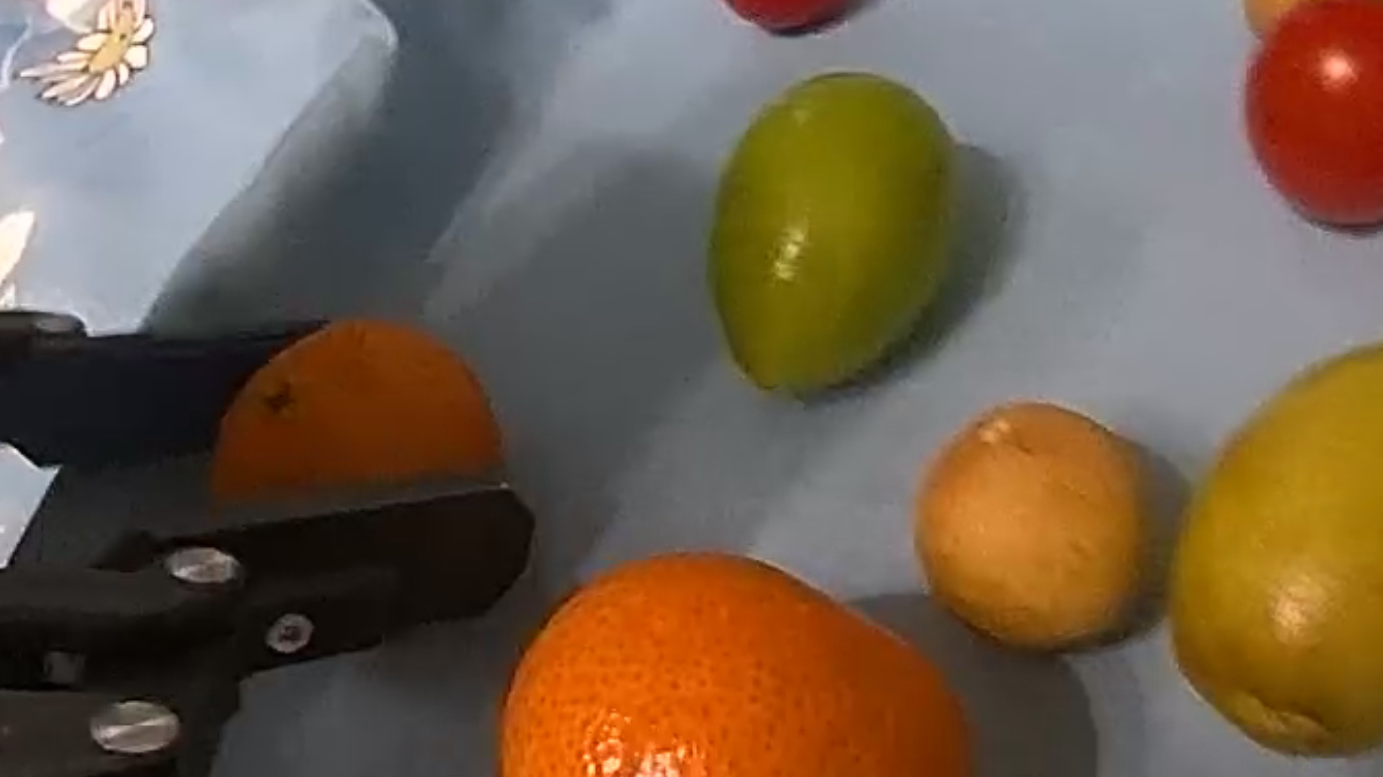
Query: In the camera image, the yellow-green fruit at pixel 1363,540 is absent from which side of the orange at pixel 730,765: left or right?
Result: left
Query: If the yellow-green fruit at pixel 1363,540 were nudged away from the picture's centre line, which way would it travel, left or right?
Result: right
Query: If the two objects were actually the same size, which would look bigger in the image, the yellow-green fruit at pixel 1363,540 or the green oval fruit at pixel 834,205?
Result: the yellow-green fruit
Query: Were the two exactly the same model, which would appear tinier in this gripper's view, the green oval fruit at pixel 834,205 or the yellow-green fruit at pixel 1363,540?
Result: the green oval fruit
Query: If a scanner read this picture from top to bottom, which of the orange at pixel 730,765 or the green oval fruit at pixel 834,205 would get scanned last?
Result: the orange
